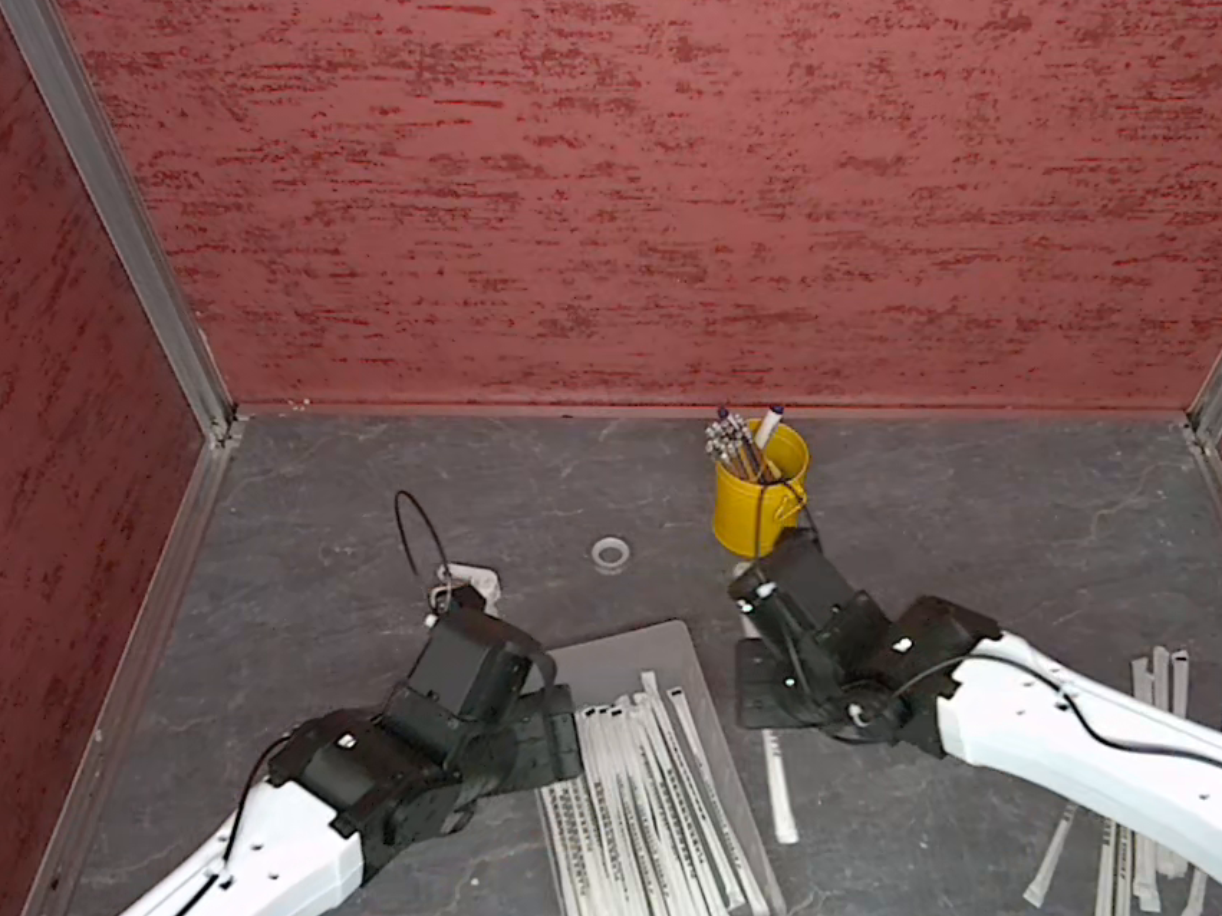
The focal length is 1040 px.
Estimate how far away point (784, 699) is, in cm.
73.5
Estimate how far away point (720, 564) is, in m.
1.098
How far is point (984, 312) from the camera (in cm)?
116.3
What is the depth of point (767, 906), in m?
0.862
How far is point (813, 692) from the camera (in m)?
0.677
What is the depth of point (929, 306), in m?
1.153
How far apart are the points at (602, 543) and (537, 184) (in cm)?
37.1
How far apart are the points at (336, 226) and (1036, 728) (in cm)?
85.4
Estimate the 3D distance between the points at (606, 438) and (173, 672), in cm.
51.6
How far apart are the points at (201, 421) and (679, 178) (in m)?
0.652
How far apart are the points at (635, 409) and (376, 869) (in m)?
0.778
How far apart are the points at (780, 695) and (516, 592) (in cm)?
41.5
